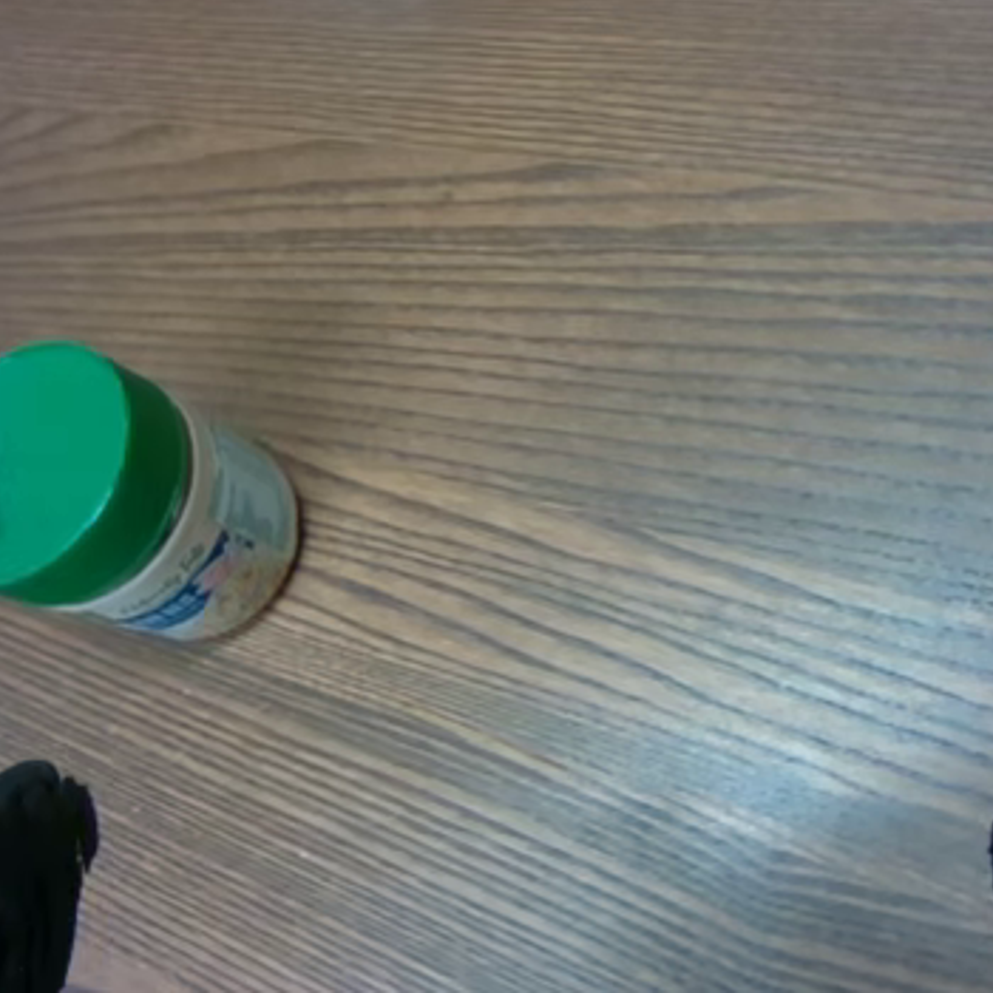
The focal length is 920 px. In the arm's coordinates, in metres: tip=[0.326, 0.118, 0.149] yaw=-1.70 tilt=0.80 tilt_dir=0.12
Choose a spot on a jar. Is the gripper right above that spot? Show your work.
Jar: pixel (103, 512)
Going straight down, the gripper lands at: (707, 808)
Gap right in the image ≈ -0.130 m
Gap up in the image ≈ 0.065 m
Image right, in the arm's axes = (cos(yaw), sin(yaw)) = (cos(-1.70), sin(-1.70)) = (-0.129, -0.992)
Image up, in the arm's axes = (-sin(yaw), cos(yaw)) = (0.992, -0.129)
Move = gap right × image right + gap up × image up = -0.130 × (-0.129, -0.992) + 0.065 × (0.992, -0.129) = (0.081, 0.121) m
Target = tip + move = (0.326, 0.118) + (0.081, 0.121) = (0.407, 0.239) m
Length of the move = √(0.081² + 0.121²) = 0.146 m
Lined up (within 0.02 m)? 0.146 ≥ 0.02, so no
